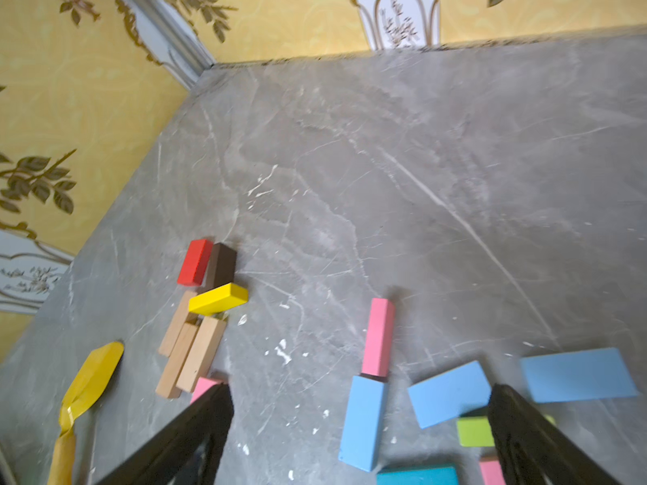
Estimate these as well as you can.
Q1. How far is the spot at <384, 351> away from the spot at <256, 357>?
A. 15.0 cm B. 7.2 cm
A1. A. 15.0 cm

Q2. Say the depth of the spot at <183, 201>.
A. 73.4 cm B. 49.8 cm
A2. B. 49.8 cm

Q3. How far is the spot at <442, 27> located from the spot at <605, 382>?
A. 15.8 cm B. 44.1 cm C. 26.4 cm
A3. B. 44.1 cm

Q4. Camera-to-spot at <605, 382> range?
A. 5.3 cm B. 9.4 cm C. 16.5 cm D. 3.0 cm
A4. C. 16.5 cm

Q5. Is it the case that the spot at <256, 357> lies farther from the camera than the spot at <442, 27>?
A. Yes B. No
A5. B. No

Q6. The spot at <384, 351> is how far from the camera?
A. 11.1 cm B. 23.6 cm C. 50.2 cm
A6. B. 23.6 cm

